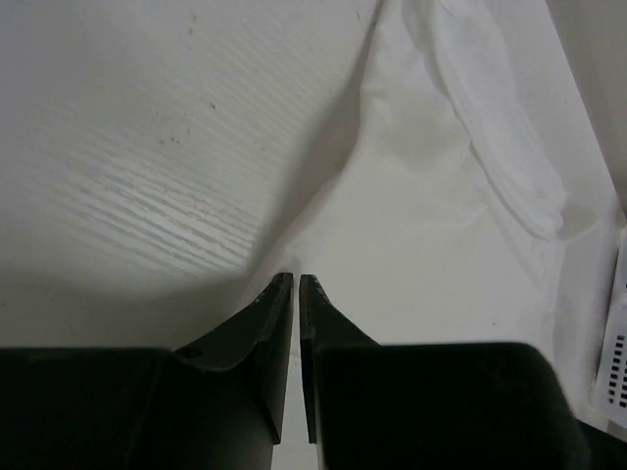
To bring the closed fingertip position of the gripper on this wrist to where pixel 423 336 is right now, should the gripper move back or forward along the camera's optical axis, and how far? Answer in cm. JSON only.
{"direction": "forward", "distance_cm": 7.0}

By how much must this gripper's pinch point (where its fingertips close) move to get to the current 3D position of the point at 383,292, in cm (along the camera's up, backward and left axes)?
(-0.9, -4.2, -4.3)

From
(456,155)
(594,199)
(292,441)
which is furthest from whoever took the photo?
(594,199)

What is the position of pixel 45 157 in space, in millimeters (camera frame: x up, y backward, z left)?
(22, -98, 68)

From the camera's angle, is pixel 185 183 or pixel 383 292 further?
pixel 383 292

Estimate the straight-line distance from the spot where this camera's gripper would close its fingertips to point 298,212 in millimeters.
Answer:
28

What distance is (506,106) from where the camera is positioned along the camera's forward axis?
0.883 feet

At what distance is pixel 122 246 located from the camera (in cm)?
11.1

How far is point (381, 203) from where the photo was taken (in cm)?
18.5

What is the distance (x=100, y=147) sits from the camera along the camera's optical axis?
10.6 centimetres

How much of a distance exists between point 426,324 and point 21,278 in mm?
193

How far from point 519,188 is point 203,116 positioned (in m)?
0.259

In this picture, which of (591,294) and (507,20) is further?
(591,294)

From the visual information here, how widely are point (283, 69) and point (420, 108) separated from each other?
0.089 metres

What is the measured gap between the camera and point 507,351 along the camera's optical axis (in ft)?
0.110

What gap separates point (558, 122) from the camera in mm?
342

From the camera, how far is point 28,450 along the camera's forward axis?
2.9cm

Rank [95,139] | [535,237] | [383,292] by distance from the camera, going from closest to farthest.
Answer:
[95,139]
[383,292]
[535,237]

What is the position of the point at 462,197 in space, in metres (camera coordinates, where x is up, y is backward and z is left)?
(0.027, -0.235, -0.097)

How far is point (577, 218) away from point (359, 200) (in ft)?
1.129

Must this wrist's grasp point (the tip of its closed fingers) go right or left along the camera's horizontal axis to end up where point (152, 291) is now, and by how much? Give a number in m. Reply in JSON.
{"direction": "left", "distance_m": 0.043}

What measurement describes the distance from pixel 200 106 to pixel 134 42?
0.025 metres

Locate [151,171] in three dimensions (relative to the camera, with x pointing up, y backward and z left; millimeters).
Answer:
(21, -114, 47)

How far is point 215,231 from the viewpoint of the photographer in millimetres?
129

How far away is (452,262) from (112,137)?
19.6cm

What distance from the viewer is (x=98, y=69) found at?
0.343 feet

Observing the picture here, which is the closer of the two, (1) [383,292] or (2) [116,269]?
(2) [116,269]
